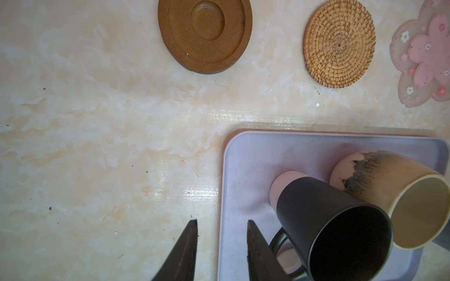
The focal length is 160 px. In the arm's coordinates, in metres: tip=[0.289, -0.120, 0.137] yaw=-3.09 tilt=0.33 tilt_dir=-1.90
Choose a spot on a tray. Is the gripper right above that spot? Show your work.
Tray: at (261, 153)
Where the gripper would land: (208, 161)
Gap right in the image ~ 0.077 m
Gap up in the image ~ 0.008 m
Image right, in the arm's axes = (cos(yaw), sin(yaw)) = (cos(-3.09), sin(-3.09)) = (-0.999, -0.052)
Image up, in the arm's axes = (-sin(yaw), cos(yaw)) = (0.052, -0.999)
Move = gap right * image right + gap up * image up = 0.077 * (-0.999, -0.052) + 0.008 * (0.052, -0.999) = (-0.077, -0.012) m
New position = tip + move = (0.289, -0.120) + (-0.077, -0.012) = (0.212, -0.132) m
Length of the move = sqrt((-0.077)**2 + (-0.012)**2) = 0.078 m
Lined up (within 0.02 m)? 0.078 >= 0.02, so no
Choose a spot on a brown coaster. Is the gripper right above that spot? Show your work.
Brown coaster: at (205, 28)
Where the gripper would land: (208, 161)
Gap right in the image ~ -0.002 m
Gap up in the image ~ 0.156 m
Image right, in the arm's axes = (cos(yaw), sin(yaw)) = (cos(-3.09), sin(-3.09)) = (-0.999, -0.052)
Image up, in the arm's axes = (-sin(yaw), cos(yaw)) = (0.052, -0.999)
Move = gap right * image right + gap up * image up = -0.002 * (-0.999, -0.052) + 0.156 * (0.052, -0.999) = (0.010, -0.156) m
New position = tip + move = (0.289, -0.120) + (0.010, -0.156) = (0.299, -0.276) m
Length of the move = sqrt(0.010**2 + (-0.156)**2) = 0.156 m
Lined up (within 0.02 m)? 0.156 >= 0.02, so no
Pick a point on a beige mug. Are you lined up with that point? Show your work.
Beige mug: at (388, 179)
Where the gripper would land: (208, 161)
Gap right in the image ~ 0.189 m
Gap up in the image ~ -0.005 m
Image right, in the arm's axes = (cos(yaw), sin(yaw)) = (cos(-3.09), sin(-3.09)) = (-0.999, -0.052)
Image up, in the arm's axes = (-sin(yaw), cos(yaw)) = (0.052, -0.999)
Move = gap right * image right + gap up * image up = 0.189 * (-0.999, -0.052) + (-0.005) * (0.052, -0.999) = (-0.189, -0.005) m
New position = tip + move = (0.289, -0.120) + (-0.189, -0.005) = (0.100, -0.125) m
Length of the move = sqrt((-0.189)**2 + (-0.005)**2) = 0.189 m
Lined up (within 0.02 m)? 0.189 >= 0.02, so no
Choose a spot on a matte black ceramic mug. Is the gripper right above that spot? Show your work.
Matte black ceramic mug: at (339, 232)
Where the gripper would land: (208, 161)
Gap right in the image ~ 0.150 m
Gap up in the image ~ -0.068 m
Image right, in the arm's axes = (cos(yaw), sin(yaw)) = (cos(-3.09), sin(-3.09)) = (-0.999, -0.052)
Image up, in the arm's axes = (-sin(yaw), cos(yaw)) = (0.052, -0.999)
Move = gap right * image right + gap up * image up = 0.150 * (-0.999, -0.052) + (-0.068) * (0.052, -0.999) = (-0.153, 0.060) m
New position = tip + move = (0.289, -0.120) + (-0.153, 0.060) = (0.136, -0.060) m
Length of the move = sqrt((-0.153)**2 + 0.060**2) = 0.164 m
Lined up (within 0.02 m)? 0.164 >= 0.02, so no
